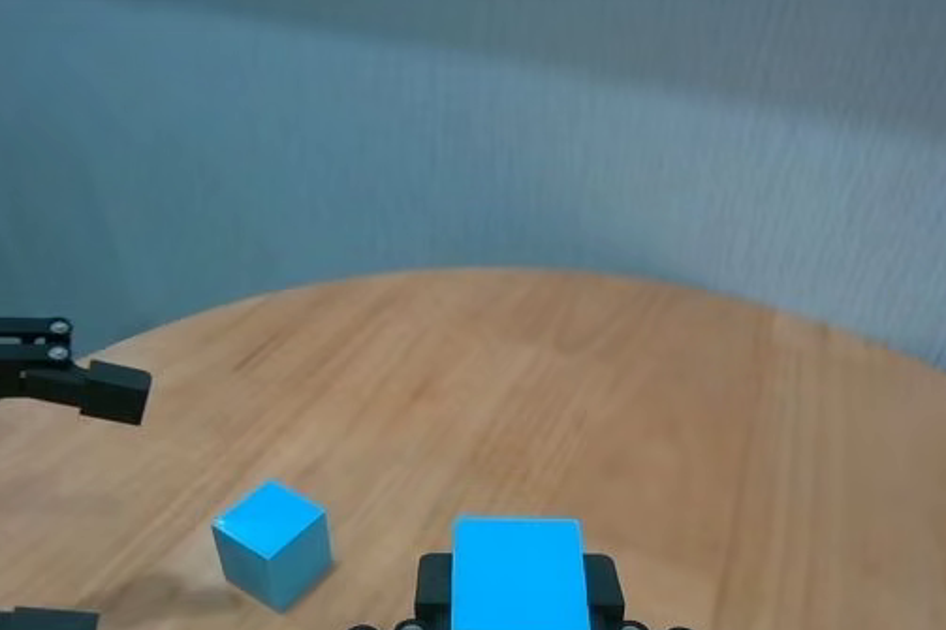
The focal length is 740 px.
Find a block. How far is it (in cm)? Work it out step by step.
Location: (271, 538)
Opposite edges: (244, 501), (307, 590)
Span in the image = √((307 - 244)² + (590 - 501)²) = 109 px
True span ≈ 4.2 cm
Distance from the camera = focal length · true span / span in the image = 740 · 4.2 / 109 = 28.5 cm
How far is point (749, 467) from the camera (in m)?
0.346
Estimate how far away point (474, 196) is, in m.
0.587
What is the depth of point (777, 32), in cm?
40.2
